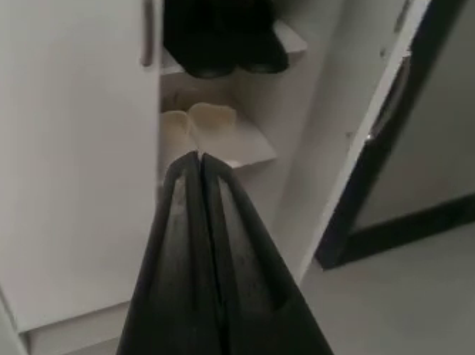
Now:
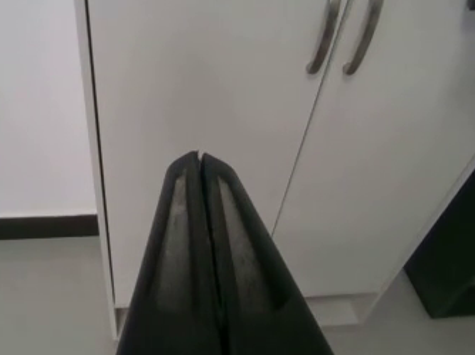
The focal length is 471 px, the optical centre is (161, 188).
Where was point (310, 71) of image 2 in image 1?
[145, 64]
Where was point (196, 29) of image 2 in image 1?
[15, 39]
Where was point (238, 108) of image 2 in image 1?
[84, 111]
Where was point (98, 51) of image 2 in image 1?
out of view
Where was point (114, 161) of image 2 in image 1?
out of view
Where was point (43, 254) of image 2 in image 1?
out of view
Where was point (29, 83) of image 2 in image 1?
out of view
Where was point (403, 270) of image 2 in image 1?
hidden
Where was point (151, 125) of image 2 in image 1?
out of view
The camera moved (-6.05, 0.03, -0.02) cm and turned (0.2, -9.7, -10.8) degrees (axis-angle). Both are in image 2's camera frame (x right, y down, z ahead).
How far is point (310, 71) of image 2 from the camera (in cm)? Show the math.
Match in image 1: (145, 64)
Lens distortion: small
With the camera's turn undone = (145, 64) rotated by (-0.2, 9.7, 10.8) degrees = (248, 71)
Disparity in x = 248 − 310 = -62 px
Pixels from centre = 248 − 161 = 87 px
Depth = (focal length × move right − pixels from centre × move ahead) ÷ disparity = (471 × (-6.05) − 87 × (-0.02)) ÷ (-62) = (-2849.55 − (-1.74)) ÷ (-62) = -2847.81 ÷ (-62) = 45.9 cm
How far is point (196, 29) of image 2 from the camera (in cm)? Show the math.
Match in image 1: (15, 39)
Lens distortion: small
With the camera's turn undone = (15, 39) rotated by (-0.2, 9.7, 10.8) degrees = (127, 29)
Disparity in x = 127 − 196 = -69 px
Pixels from centre = 127 − 161 = -34 px
Depth = (focal length × move right − pixels from centre × move ahead) ÷ disparity = (471 × (-6.05) − (-34) × (-0.02)) ÷ (-69) = (-2849.55 − 0.68) ÷ (-69) = -2850.23 ÷ (-69) = 41.3 cm
